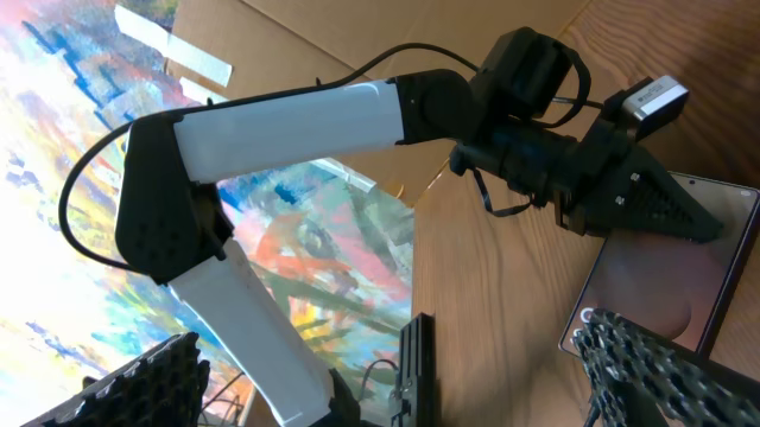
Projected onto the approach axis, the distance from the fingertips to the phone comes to 0.170 m.
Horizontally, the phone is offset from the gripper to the right.
